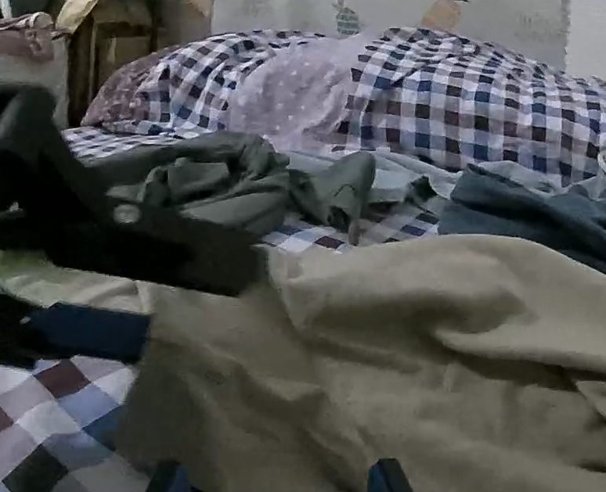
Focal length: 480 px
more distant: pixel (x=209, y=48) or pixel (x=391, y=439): Pixel (x=209, y=48).
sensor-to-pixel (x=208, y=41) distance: 38.7 inches.
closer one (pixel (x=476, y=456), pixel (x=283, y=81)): Pixel (x=476, y=456).
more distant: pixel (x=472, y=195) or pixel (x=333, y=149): Pixel (x=333, y=149).
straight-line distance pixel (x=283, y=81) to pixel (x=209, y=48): 9.0 inches.
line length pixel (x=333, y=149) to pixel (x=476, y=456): 26.7 inches.
